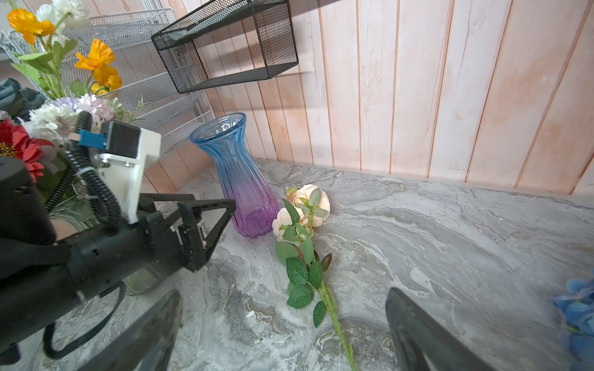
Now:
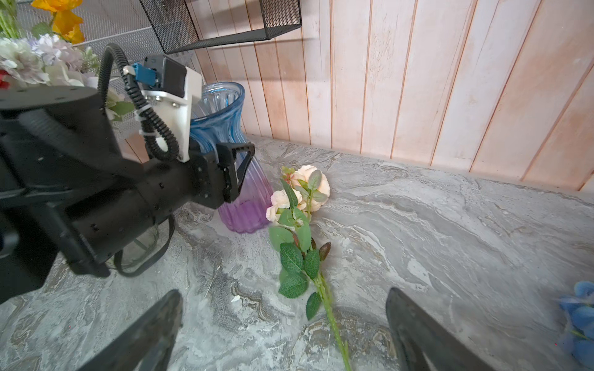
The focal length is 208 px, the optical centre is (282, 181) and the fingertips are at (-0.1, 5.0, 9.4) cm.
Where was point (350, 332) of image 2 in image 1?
[359, 340]
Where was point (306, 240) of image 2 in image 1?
[309, 253]
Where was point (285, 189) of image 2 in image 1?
[287, 208]
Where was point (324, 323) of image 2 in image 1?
[335, 332]
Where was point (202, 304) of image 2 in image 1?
[219, 321]
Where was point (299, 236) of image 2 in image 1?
[302, 250]
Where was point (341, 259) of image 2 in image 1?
[347, 271]
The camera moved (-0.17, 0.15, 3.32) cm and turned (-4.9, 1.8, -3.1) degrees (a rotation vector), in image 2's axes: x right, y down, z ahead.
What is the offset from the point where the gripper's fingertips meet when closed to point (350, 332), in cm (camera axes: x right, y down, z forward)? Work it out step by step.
Same point in image 1: (359, 340)
Lens distortion: small, but non-square pixels can throw off triangulation
Estimated depth ≈ 24.2 cm
Right of the camera ≈ 8.0 cm
Down from the camera ≈ 16.6 cm
From the fingertips = (right, down, depth) - fingertips = (8.0, 16.6, 24.2) - (-0.1, 5.0, 9.4) = (8.1, 11.6, 14.8) cm
Between the fingers? no
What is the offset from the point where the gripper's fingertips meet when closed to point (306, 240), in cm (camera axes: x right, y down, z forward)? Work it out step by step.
Same point in image 1: (309, 253)
Lens distortion: small
With the camera's turn undone = (309, 253) rotated by (4.9, -1.8, 3.1) degrees = (298, 235)
Disparity in x = 298 - 306 = -8 px, too small to triangulate
Estimated depth ≈ 30.7 cm
Right of the camera ≈ 3.5 cm
Down from the camera ≈ 8.2 cm
From the fingertips = (right, down, depth) - fingertips = (3.5, 8.2, 30.7) - (-0.1, 5.0, 9.4) = (3.6, 3.2, 21.3) cm
Between the fingers? no
